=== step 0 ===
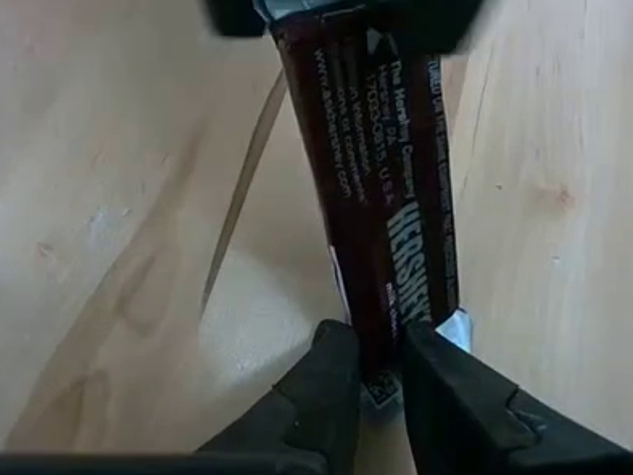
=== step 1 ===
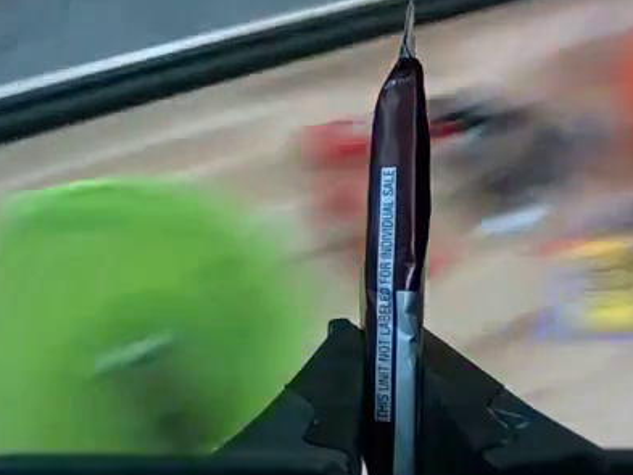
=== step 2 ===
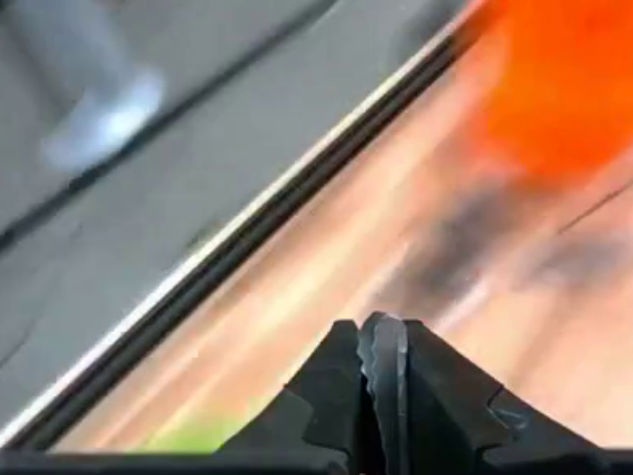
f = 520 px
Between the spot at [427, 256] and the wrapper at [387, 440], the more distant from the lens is the spot at [427, 256].
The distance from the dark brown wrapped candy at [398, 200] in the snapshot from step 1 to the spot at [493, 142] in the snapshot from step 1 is 32.4 cm.
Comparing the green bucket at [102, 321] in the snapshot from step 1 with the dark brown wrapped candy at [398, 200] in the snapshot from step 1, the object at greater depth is the green bucket.
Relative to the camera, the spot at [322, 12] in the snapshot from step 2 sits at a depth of 209.1 cm.
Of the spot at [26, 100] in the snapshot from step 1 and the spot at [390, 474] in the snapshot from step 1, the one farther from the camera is the spot at [26, 100] in the snapshot from step 1.
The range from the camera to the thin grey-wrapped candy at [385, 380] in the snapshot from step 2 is 8.8 cm.
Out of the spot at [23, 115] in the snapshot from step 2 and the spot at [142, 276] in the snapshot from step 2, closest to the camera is the spot at [142, 276] in the snapshot from step 2.
